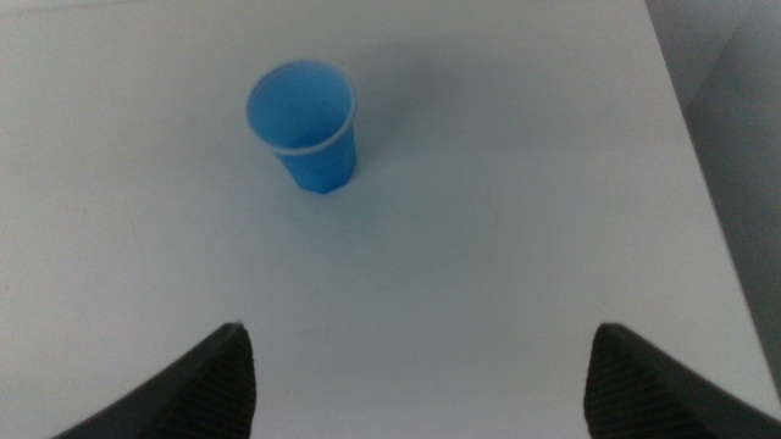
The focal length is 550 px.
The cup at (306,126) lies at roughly 39 centimeters from the camera.
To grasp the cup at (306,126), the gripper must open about 9 centimeters.
